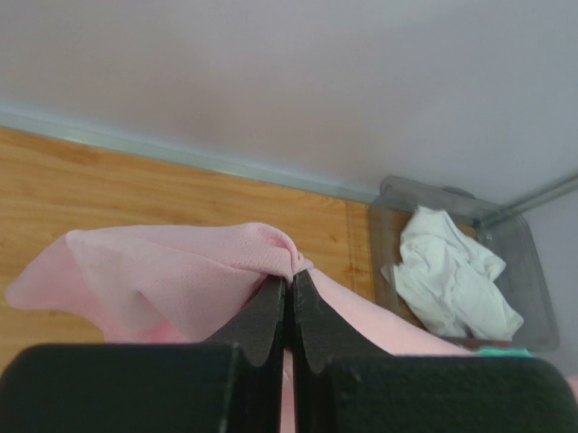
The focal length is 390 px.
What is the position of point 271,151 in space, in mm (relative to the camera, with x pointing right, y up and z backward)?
(-31, 111, -676)

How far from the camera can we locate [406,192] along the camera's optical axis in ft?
2.587

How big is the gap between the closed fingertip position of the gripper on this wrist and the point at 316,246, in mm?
568

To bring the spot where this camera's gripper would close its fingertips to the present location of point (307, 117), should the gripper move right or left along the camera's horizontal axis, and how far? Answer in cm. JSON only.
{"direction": "right", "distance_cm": 2.7}

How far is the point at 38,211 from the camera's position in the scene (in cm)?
53.2

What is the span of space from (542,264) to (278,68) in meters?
0.720

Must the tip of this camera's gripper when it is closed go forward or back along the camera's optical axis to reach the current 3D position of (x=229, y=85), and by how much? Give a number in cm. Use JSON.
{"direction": "forward", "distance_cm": 38.0}

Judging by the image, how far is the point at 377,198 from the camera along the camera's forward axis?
2.637 feet

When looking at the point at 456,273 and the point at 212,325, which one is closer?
the point at 212,325

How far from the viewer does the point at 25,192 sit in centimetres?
53.4

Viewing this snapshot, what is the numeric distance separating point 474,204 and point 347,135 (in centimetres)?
41.2

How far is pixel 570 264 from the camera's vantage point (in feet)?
2.593

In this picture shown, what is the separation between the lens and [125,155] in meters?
0.620

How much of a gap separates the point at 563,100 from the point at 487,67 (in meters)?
0.163

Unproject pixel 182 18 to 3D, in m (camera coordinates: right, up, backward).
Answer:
(-0.116, 0.217, -0.428)

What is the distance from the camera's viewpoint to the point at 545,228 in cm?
84.5

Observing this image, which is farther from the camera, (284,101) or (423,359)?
(284,101)

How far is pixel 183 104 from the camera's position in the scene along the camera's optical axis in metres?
0.558

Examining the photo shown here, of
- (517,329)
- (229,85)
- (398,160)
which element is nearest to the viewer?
(229,85)

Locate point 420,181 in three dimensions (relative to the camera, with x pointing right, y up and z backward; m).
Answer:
(0.268, 0.070, -0.794)

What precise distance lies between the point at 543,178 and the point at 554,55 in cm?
37.1

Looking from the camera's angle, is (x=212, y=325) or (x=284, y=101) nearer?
(x=212, y=325)

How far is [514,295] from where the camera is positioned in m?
0.874

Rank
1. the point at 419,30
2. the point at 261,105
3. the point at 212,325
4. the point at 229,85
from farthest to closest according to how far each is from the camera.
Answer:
the point at 261,105, the point at 229,85, the point at 419,30, the point at 212,325

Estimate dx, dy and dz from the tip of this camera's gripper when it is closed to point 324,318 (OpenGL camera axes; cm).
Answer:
(0.8, -0.3, 5.9)

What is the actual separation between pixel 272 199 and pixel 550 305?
2.065 ft

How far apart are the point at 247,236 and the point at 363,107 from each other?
1.611 feet
